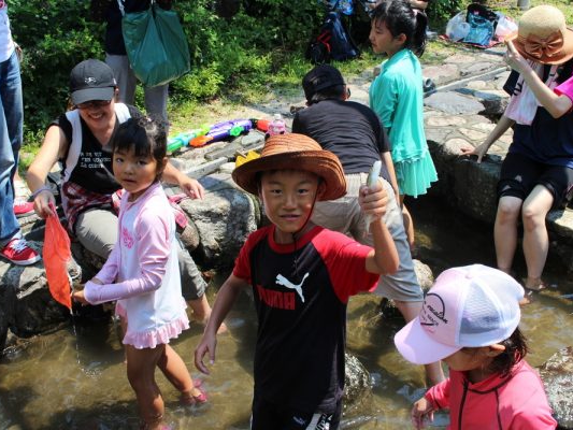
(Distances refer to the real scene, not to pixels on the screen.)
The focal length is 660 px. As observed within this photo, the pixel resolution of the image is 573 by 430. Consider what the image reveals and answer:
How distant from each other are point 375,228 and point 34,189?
1951 mm

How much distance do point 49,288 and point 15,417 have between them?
70 centimetres

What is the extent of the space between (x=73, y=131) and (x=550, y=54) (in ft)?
9.57

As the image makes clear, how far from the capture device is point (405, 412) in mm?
3532

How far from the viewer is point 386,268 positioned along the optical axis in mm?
2115

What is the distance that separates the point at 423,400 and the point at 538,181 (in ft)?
7.75

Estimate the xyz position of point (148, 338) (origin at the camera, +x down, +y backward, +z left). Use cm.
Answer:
(54, -290, 61)

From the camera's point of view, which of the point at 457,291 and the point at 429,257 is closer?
the point at 457,291

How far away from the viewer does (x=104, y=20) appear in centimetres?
516

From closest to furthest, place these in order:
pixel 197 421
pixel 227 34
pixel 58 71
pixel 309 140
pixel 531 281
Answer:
pixel 309 140 < pixel 197 421 < pixel 531 281 < pixel 58 71 < pixel 227 34

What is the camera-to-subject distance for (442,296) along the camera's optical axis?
6.68 ft

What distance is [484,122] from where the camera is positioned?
592cm

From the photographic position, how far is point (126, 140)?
286cm

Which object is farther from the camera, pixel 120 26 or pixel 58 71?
pixel 58 71

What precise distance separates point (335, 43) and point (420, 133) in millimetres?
3767

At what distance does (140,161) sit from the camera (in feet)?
9.43

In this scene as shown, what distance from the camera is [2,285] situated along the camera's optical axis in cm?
386

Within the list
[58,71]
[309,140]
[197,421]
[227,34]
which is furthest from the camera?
[227,34]

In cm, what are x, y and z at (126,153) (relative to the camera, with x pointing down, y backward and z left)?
(-27, -287, 70)

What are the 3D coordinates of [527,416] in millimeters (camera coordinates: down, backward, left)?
(591, -1942, -706)

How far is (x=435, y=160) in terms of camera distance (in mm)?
5500

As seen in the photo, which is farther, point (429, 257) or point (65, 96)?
point (65, 96)

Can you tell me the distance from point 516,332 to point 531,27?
2693mm
